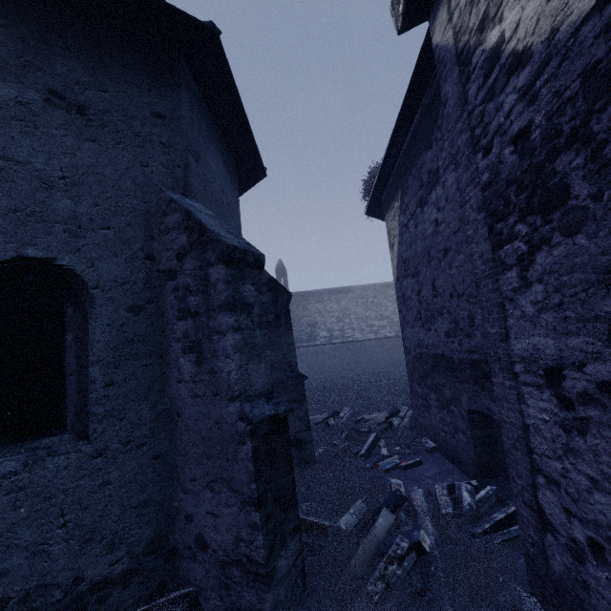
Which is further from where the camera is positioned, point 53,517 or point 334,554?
point 334,554

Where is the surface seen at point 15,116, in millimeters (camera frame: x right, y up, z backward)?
(-3075, 2001, -3242)

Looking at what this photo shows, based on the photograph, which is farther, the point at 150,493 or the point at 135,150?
the point at 135,150

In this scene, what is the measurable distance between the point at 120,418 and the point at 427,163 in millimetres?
6603

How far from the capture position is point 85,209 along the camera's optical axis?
3475mm

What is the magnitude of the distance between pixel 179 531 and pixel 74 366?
7.11 feet

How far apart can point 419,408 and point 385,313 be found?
2290 cm

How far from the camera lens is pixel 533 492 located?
288cm

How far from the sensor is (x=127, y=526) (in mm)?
3225

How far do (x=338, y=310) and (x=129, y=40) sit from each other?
94.1 ft

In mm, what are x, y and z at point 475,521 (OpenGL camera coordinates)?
(2268, -2878, -4066)

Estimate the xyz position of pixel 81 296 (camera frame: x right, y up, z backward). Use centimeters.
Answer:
(-251, 10, -342)

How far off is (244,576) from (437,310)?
5.41 meters

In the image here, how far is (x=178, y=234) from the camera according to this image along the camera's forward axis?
3658 millimetres

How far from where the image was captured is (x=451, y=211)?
5.30 meters

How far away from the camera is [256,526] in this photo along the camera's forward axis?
294cm

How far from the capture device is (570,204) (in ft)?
6.98

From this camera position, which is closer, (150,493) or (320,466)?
(150,493)

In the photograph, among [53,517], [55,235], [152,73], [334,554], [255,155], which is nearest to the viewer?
[53,517]

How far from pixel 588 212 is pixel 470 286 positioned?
124 inches

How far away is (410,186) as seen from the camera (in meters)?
7.20

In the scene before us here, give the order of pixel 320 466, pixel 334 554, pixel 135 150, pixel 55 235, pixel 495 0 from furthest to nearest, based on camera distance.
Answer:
pixel 320 466 → pixel 135 150 → pixel 334 554 → pixel 55 235 → pixel 495 0

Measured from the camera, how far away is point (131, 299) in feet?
11.8
